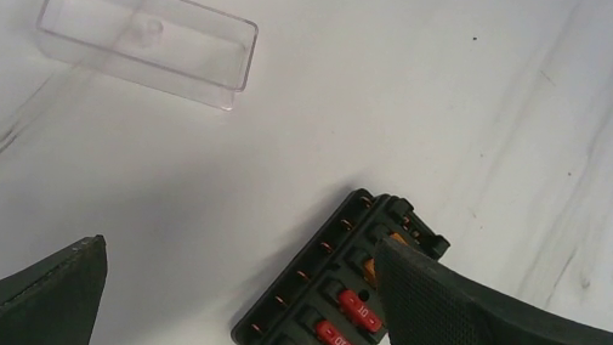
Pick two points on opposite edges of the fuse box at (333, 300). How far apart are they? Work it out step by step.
True size ≈ 5.0 cm
Edge pixels: (289, 264), (382, 340)
Apparent size = √((382 − 289)² + (340 − 264)²) = 120 px
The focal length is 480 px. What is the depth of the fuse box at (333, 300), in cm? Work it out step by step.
Distance = focal length × true size ÷ apparent size = 480 × 5.0 ÷ 120 = 20.0 cm
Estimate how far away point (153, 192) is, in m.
0.211
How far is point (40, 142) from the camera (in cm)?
20.5
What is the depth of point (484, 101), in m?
0.268
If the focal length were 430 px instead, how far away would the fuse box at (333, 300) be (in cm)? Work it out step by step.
Distance = focal length × true size ÷ apparent size = 430 × 5.0 ÷ 120 = 17.9 cm
